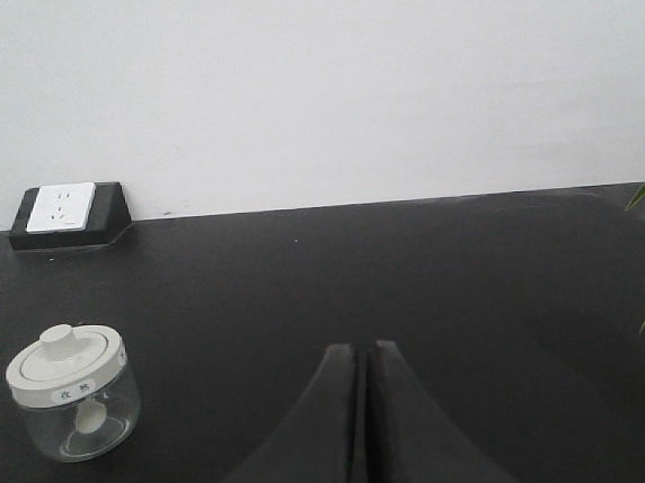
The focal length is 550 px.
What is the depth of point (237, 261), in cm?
73.4
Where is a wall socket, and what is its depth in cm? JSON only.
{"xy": [61, 207], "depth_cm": 83.8}
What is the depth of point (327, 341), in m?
0.550
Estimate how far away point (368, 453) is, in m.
0.115
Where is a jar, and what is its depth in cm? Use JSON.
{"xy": [71, 382], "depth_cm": 39.2}
